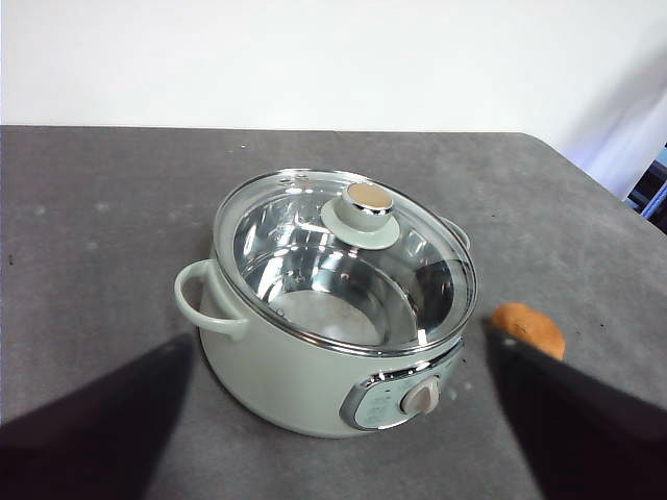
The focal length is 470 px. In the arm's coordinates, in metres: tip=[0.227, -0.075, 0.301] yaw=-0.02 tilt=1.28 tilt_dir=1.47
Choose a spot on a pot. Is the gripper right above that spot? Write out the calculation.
Pot: pixel (339, 297)
Spot straight below the gripper: below the image
Offset right in the image ≈ 0.065 m
Offset up in the image ≈ 0.315 m
Image right, in the arm's axes = (cos(yaw), sin(yaw)) = (cos(-0.02), sin(-0.02)) = (1.000, -0.020)
Image up, in the arm's axes = (-sin(yaw), cos(yaw)) = (0.020, 1.000)
Move = offset right × image right + offset up × image up = 0.065 × (1.000, -0.020) + 0.315 × (0.020, 1.000) = (0.071, 0.314) m
Goal = tip + move = (0.227, -0.075) + (0.071, 0.314) = (0.298, 0.239) m
Distance to move = √(0.071² + 0.314²) = 0.322 m
Lined up (within 0.02 m)? 0.322 ≥ 0.02, so no
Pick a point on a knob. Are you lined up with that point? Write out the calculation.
Knob: pixel (420, 400)
Spot straight below the gripper: below the image
Offset right in the image ≈ 0.113 m
Offset up in the image ≈ 0.135 m
Image right, in the arm's axes = (cos(yaw), sin(yaw)) = (cos(-0.02), sin(-0.02)) = (1.000, -0.020)
Image up, in the arm's axes = (-sin(yaw), cos(yaw)) = (0.020, 1.000)
Move = offset right × image right + offset up × image up = 0.113 × (1.000, -0.020) + 0.135 × (0.020, 1.000) = (0.116, 0.133) m
Goal = tip + move = (0.227, -0.075) + (0.116, 0.133) = (0.343, 0.058) m
Distance to move = √(0.116² + 0.133²) = 0.176 m
Lined up (within 0.02 m)? 0.176 ≥ 0.02, so no
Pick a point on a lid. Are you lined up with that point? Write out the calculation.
Lid: pixel (341, 260)
Spot straight below the gripper: below the image
Offset right in the image ≈ 0.056 m
Offset up in the image ≈ 0.322 m
Image right, in the arm's axes = (cos(yaw), sin(yaw)) = (cos(-0.02), sin(-0.02)) = (1.000, -0.020)
Image up, in the arm's axes = (-sin(yaw), cos(yaw)) = (0.020, 1.000)
Move = offset right × image right + offset up × image up = 0.056 × (1.000, -0.020) + 0.322 × (0.020, 1.000) = (0.062, 0.321) m
Goal = tip + move = (0.227, -0.075) + (0.062, 0.321) = (0.289, 0.246) m
Distance to move = √(0.062² + 0.321²) = 0.327 m
Lined up (within 0.02 m)? 0.327 ≥ 0.02, so no
